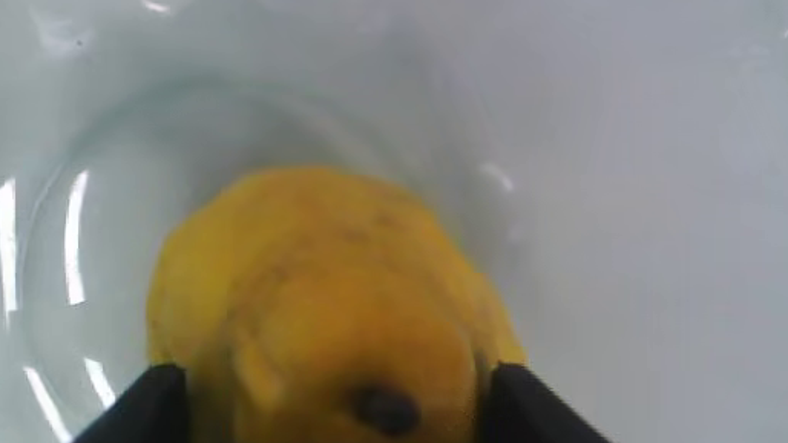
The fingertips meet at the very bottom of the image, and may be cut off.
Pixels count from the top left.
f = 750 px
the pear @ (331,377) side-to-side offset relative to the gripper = left: 0.1 centimeters
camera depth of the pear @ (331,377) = 10.2 centimeters
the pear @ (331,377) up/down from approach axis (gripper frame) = up: 1.7 centimeters
